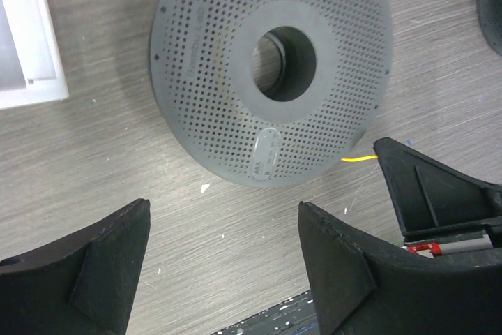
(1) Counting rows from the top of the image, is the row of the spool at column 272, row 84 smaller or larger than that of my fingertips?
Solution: smaller
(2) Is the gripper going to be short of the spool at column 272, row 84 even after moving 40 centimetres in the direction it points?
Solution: no
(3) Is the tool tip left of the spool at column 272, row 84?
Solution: yes
